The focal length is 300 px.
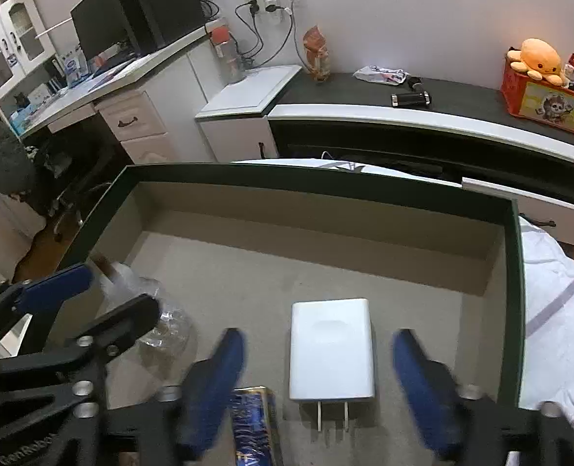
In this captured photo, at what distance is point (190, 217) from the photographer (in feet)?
0.788

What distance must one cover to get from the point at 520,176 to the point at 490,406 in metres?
0.944

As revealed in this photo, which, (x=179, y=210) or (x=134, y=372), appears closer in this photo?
(x=134, y=372)

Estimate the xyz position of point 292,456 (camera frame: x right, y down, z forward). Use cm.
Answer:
(0.0, 11.1, 12.0)

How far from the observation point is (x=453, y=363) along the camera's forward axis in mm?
129

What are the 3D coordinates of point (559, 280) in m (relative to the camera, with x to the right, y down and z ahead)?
(0.171, 0.026, 0.130)

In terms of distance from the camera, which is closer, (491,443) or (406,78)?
(491,443)

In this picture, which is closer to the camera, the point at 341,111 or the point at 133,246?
the point at 133,246

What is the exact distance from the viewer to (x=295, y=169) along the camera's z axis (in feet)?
0.563

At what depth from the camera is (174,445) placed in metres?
0.055

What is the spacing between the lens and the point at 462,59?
82.8 centimetres

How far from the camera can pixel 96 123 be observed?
171.1 centimetres

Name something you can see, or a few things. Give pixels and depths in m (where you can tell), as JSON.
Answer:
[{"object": "white plug charger", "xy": [332, 345], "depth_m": 0.131}, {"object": "dark-rimmed tray", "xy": [323, 176], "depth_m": 0.167}, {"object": "white striped cloth", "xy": [567, 340], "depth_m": 0.107}, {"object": "blue-and-gold box", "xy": [262, 457], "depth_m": 0.110}, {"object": "clear glass bottle", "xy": [161, 326]}]

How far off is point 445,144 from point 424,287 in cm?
79.7

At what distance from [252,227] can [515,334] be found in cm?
17.5

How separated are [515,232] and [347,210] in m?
0.094

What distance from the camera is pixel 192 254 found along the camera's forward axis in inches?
8.67

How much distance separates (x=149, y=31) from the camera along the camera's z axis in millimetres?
831
